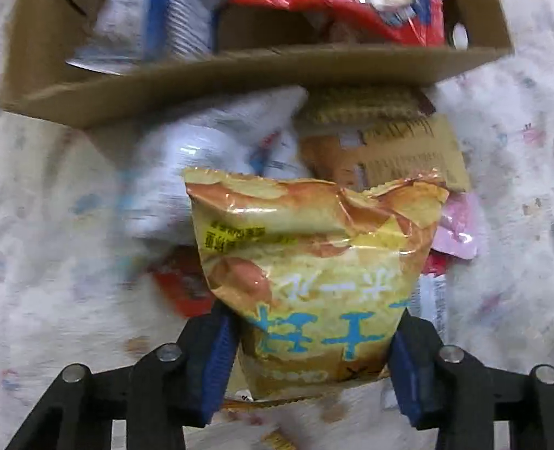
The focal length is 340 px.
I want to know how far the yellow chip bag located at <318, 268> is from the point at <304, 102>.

5.7 inches.

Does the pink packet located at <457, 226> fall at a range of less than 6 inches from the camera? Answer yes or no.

No.

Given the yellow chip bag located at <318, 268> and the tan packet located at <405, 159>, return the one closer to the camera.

The yellow chip bag.

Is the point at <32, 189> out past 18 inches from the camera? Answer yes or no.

No.

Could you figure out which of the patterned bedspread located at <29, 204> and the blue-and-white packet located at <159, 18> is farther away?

The patterned bedspread.

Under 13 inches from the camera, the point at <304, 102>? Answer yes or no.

Yes.

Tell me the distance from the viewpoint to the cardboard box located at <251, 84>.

6.6 inches.

